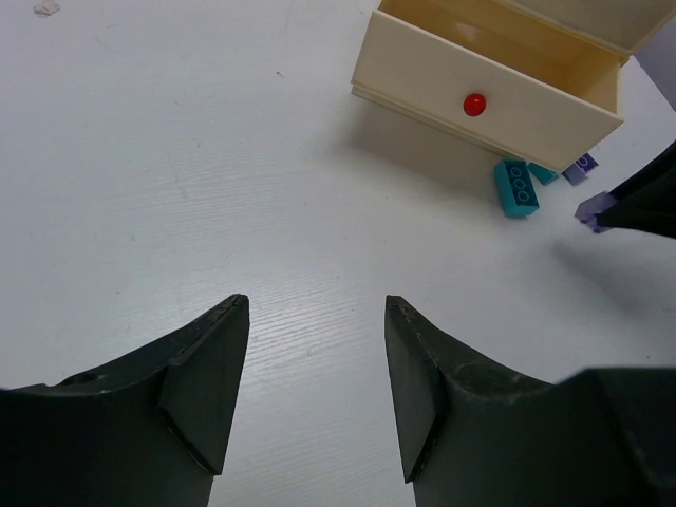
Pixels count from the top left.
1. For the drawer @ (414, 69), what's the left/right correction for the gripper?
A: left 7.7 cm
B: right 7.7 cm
B
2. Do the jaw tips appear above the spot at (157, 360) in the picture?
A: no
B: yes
B
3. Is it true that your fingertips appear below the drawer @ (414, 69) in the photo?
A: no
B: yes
B
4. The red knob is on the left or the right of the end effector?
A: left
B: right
B
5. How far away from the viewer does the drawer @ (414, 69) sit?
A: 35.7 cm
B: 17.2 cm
A
